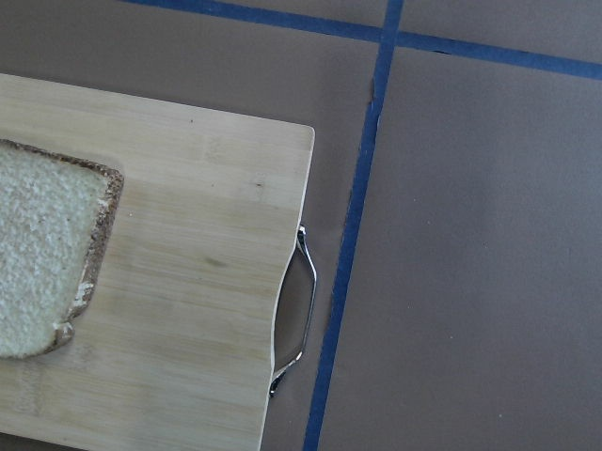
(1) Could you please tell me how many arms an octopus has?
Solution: An octopus has eight arms.
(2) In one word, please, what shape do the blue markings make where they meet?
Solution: Cross
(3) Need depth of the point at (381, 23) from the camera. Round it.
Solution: approx. 0.30 meters
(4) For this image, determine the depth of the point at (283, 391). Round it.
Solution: approx. 0.30 meters
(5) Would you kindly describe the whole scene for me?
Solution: A slice of bread, partly out of view at the left, lies on a pale wooden board with a metal handle on its right edge. The board sits on a plain brownish surface marked with strips of blue tape that cross near the top.
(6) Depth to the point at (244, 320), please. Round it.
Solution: approx. 0.29 meters
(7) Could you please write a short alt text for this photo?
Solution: A slice of bread rests on a light wooden board with a metal handle.
